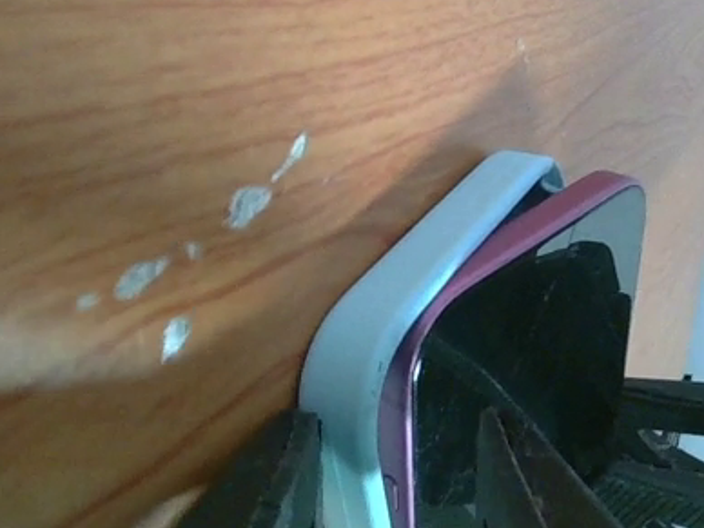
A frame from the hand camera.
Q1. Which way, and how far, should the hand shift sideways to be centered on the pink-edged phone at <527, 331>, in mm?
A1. Right by 21 millimetres.

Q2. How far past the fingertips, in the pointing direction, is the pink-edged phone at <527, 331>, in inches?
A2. About 0.9 inches.

